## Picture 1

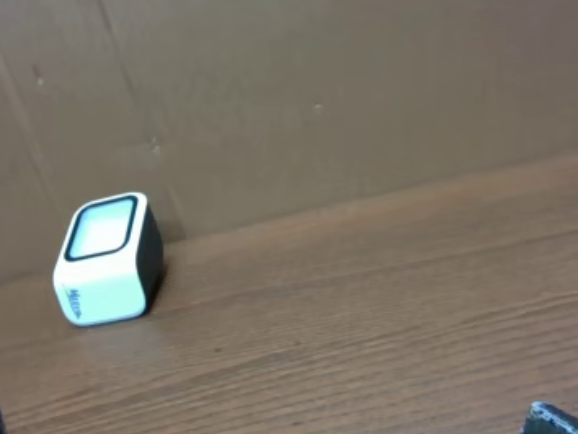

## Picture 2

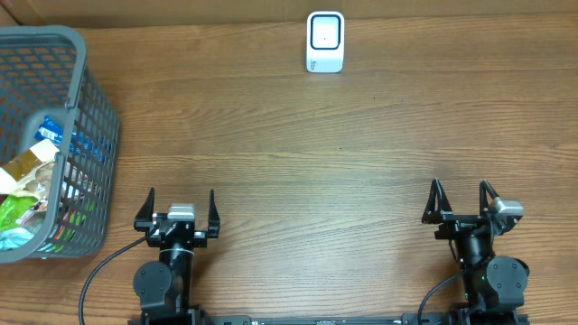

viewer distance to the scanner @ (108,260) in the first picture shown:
51.7 centimetres
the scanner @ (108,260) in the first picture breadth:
11.4 centimetres
